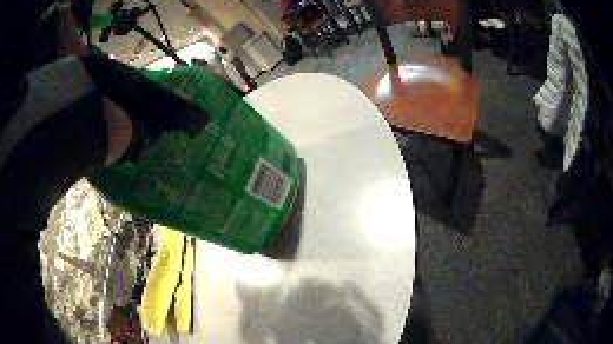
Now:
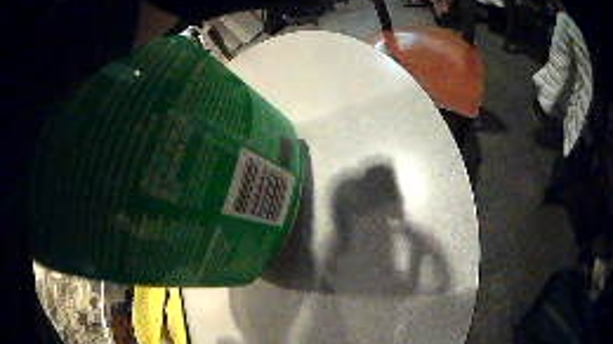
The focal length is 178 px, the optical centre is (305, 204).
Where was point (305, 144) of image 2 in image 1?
[303, 162]
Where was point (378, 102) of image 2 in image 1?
[355, 129]
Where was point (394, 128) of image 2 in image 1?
[365, 147]
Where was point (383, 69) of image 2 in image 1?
[359, 104]
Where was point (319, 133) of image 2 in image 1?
[313, 153]
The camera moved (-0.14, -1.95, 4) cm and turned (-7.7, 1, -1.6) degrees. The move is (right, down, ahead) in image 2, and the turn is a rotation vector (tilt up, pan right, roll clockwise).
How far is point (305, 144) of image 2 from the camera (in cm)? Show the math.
Same point in image 1: (303, 162)
Lens distortion: small
With the camera's turn undone = (303, 162) rotated by (7.7, -1, 1.6) degrees = (301, 136)
Parallax in y = 136 - 144 = -8 px, too small to triangulate
Depth: about 11.6 cm
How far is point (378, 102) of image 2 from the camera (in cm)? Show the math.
Same point in image 1: (355, 129)
Lens distortion: too large to triangulate
Depth: about 9.1 cm
